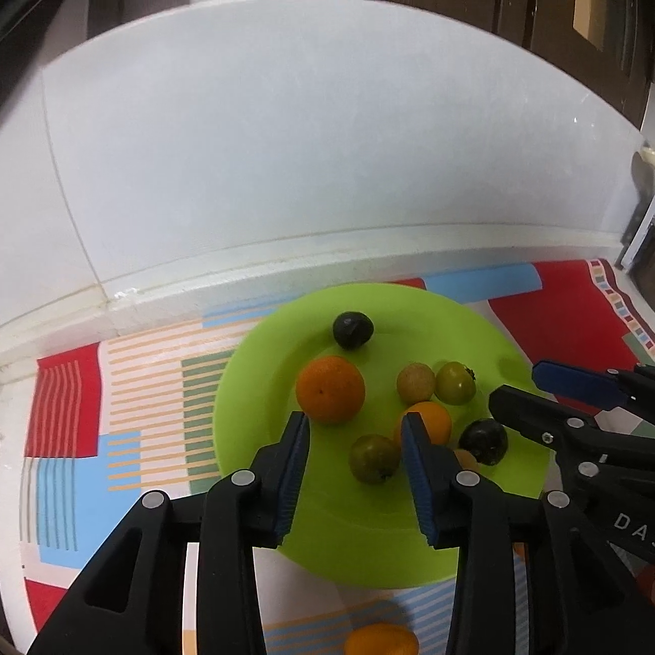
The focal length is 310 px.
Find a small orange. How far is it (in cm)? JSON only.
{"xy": [329, 390], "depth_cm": 16.9}
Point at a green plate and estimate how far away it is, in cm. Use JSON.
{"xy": [354, 533], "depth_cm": 14.0}
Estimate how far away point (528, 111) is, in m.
0.183
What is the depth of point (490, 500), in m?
0.067
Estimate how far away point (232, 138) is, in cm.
15.2
